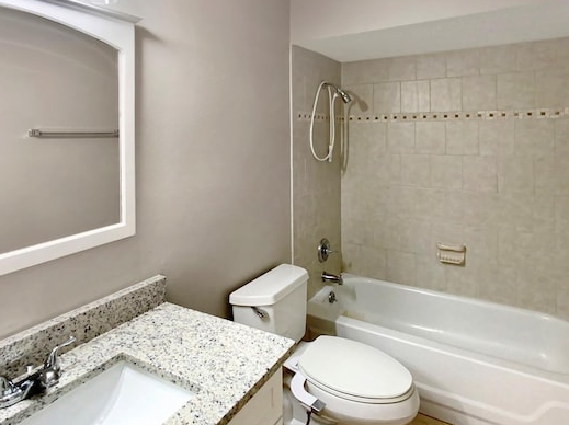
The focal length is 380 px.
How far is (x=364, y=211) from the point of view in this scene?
287cm

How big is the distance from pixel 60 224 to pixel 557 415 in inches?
85.1

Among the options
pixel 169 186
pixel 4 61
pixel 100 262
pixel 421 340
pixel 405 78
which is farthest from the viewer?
pixel 405 78

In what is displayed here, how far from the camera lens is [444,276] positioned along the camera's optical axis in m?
2.62

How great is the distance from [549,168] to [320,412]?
1.92 meters

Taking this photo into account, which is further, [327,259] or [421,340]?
[327,259]

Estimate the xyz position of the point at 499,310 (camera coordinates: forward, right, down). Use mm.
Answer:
(2404, 1366, 626)

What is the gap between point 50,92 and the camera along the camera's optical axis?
111cm

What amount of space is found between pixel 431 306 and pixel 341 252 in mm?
757

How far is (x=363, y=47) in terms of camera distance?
92.5 inches

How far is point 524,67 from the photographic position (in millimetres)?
2272

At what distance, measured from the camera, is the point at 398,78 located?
2.65 metres

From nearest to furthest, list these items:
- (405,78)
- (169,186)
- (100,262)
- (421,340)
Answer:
(100,262), (169,186), (421,340), (405,78)

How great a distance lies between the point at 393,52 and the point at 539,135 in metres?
1.01

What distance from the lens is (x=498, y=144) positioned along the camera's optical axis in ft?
7.82

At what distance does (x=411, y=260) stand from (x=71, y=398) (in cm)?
229

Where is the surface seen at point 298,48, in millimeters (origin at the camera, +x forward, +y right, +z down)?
(2269, 83, -943)

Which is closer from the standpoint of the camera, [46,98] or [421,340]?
[46,98]

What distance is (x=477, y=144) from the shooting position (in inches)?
96.2

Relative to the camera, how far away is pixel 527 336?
2.32m

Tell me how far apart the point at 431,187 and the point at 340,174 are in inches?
26.0

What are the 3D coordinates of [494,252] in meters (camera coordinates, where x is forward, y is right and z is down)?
(2.45, 1.36, 0.26)

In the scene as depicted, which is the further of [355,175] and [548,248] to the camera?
[355,175]
